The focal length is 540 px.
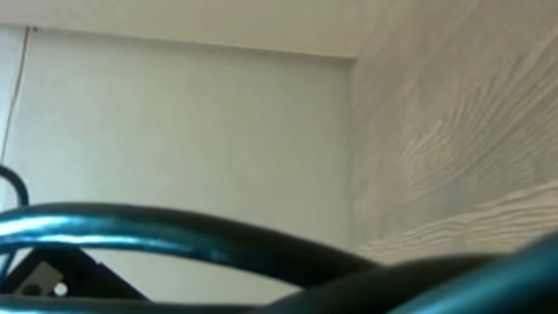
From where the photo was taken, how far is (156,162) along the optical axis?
1084 mm

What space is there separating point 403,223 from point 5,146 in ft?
2.507

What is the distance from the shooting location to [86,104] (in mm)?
1100

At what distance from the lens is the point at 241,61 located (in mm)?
1153

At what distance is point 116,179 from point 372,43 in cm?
55.0

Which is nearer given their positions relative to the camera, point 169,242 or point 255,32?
point 169,242

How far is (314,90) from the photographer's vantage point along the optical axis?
45.37 inches

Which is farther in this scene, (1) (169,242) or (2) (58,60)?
(2) (58,60)

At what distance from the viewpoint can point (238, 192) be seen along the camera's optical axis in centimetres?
108.5

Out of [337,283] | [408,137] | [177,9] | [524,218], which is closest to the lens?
[337,283]

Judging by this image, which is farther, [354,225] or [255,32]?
[354,225]

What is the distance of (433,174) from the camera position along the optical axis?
657 millimetres

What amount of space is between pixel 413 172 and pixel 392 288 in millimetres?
688

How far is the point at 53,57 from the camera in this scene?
1.118 metres

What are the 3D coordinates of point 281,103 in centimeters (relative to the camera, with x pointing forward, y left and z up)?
(113.8, -0.9, 11.3)

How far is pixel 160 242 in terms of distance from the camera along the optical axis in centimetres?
7.0

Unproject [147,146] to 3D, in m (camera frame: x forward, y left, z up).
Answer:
(1.092, 0.254, 0.021)

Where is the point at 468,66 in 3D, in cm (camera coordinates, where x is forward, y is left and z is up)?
(56.2, -20.5, 9.7)

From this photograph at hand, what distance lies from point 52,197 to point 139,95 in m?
0.255

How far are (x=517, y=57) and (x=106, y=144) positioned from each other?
2.727 feet

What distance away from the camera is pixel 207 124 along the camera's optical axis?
3.654 ft

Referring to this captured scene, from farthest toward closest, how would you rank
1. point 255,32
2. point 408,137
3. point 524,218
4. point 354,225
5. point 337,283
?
point 354,225
point 255,32
point 408,137
point 524,218
point 337,283

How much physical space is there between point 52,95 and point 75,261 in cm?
99.1
